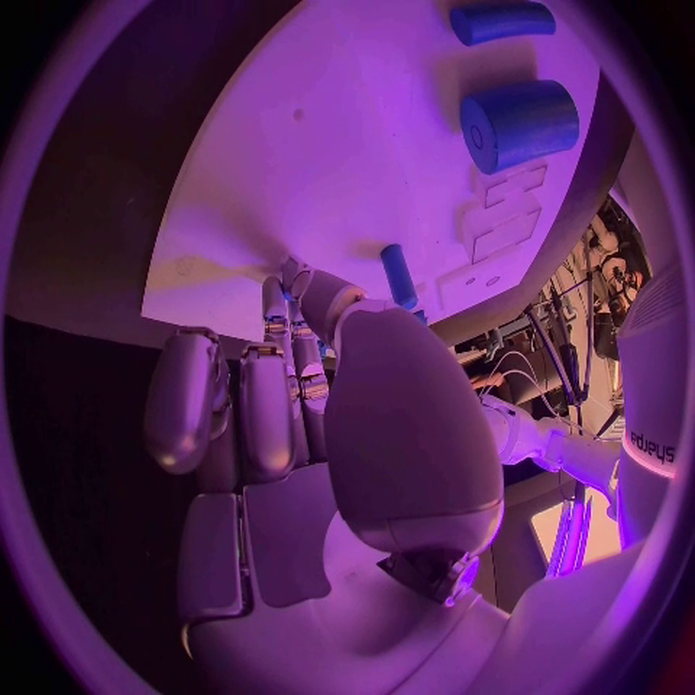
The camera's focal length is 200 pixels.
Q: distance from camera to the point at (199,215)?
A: 8.3 centimeters, roughly.
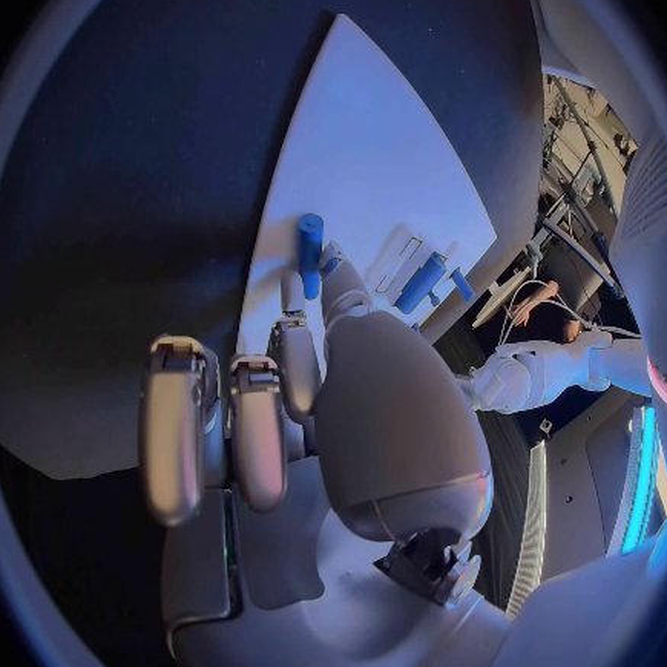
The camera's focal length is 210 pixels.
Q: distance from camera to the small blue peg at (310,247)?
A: 11.5 centimeters, roughly.
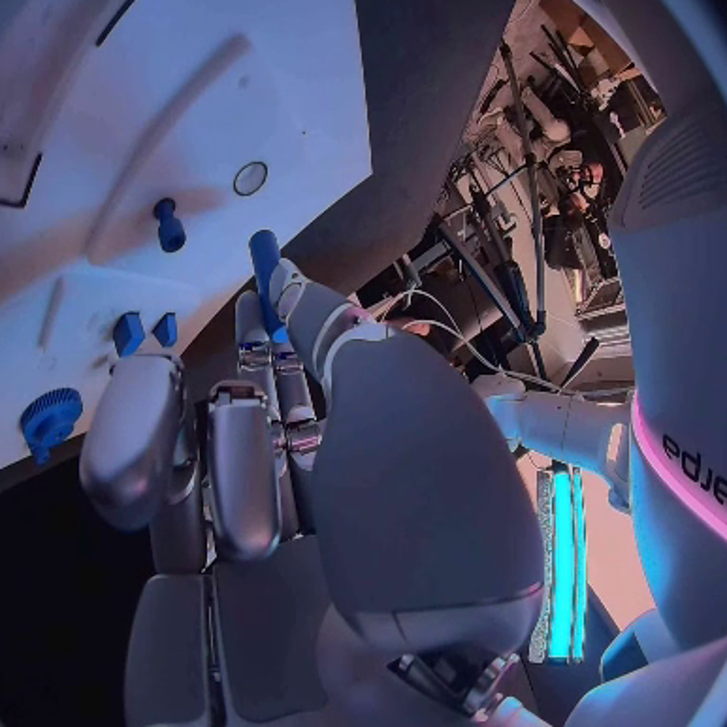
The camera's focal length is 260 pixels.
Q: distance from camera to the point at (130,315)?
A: 12.5 centimeters, roughly.
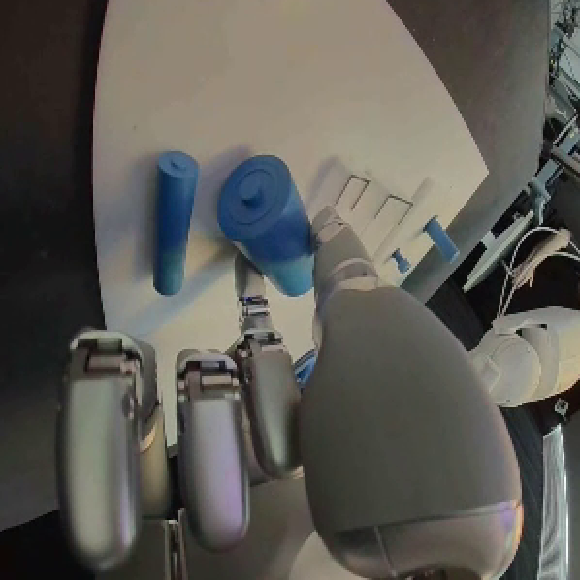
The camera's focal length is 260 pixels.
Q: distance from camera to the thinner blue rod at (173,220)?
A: 8.9 centimeters, roughly.
